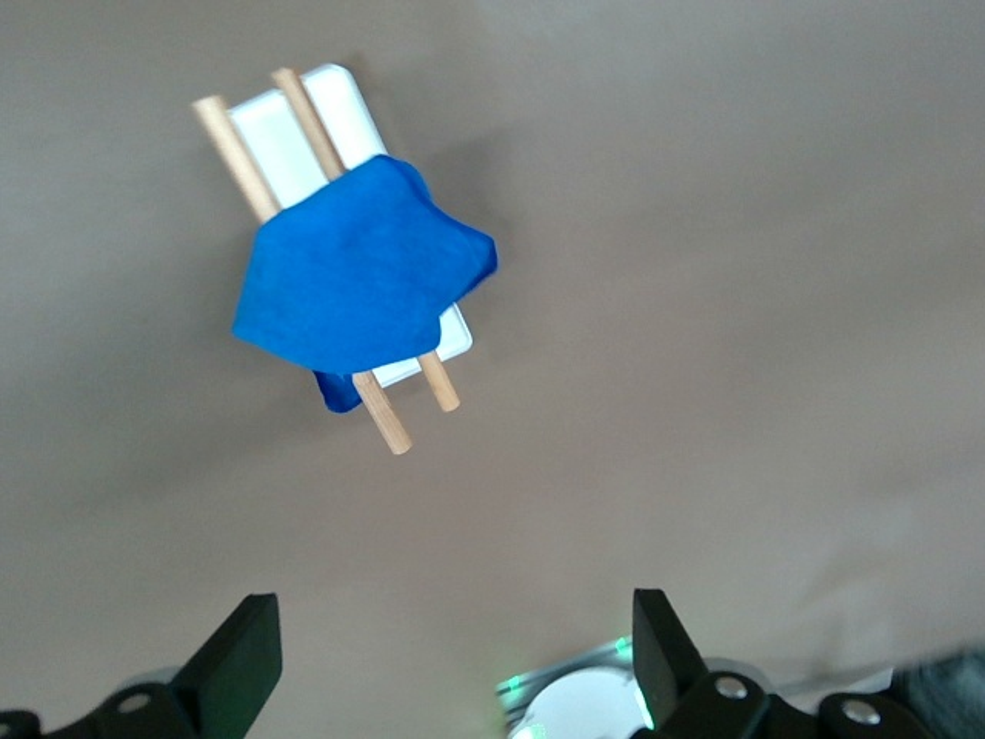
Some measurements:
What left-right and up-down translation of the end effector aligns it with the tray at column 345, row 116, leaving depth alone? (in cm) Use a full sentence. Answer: To point right at the tray at column 345, row 116, I need to shift 10.1 cm left and 22.7 cm up.
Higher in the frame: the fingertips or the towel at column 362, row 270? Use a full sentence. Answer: The towel at column 362, row 270 is higher in the frame.
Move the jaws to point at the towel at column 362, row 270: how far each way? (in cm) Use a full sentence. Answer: To aim the arm at the towel at column 362, row 270, jog it 7.0 cm left and 10.8 cm up.
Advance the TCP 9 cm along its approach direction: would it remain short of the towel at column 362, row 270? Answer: Yes
